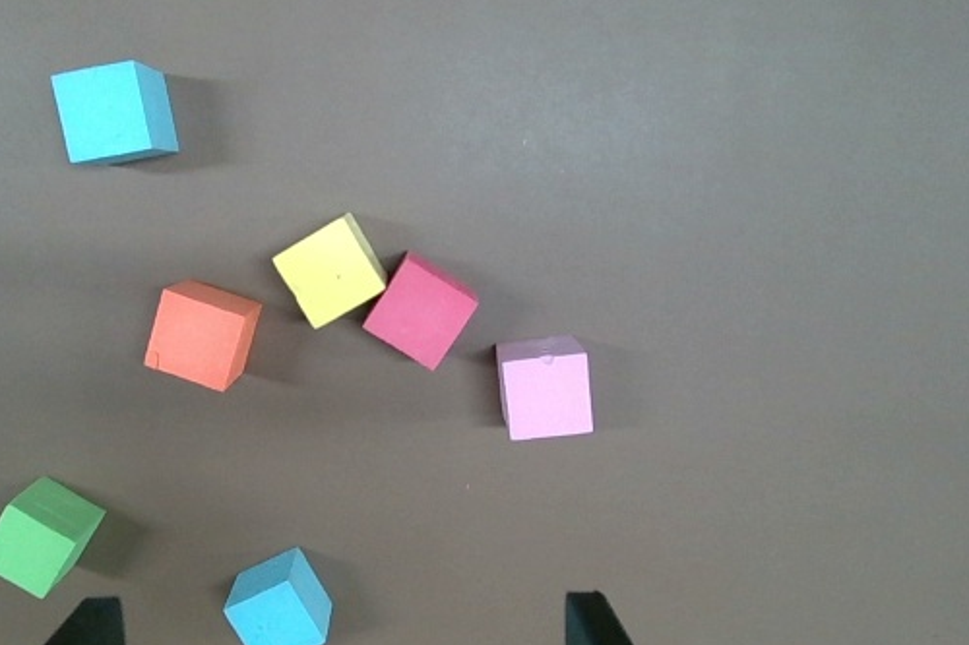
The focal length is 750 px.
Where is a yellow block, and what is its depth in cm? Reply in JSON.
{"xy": [334, 274], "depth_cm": 51.9}
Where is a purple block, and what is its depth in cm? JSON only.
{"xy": [543, 374], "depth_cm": 52.8}
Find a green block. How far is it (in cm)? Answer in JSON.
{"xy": [45, 529], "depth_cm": 56.8}
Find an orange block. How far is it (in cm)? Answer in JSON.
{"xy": [204, 322], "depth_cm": 53.2}
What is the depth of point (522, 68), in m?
0.547
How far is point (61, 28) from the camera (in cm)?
55.3
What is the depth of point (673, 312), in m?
0.578
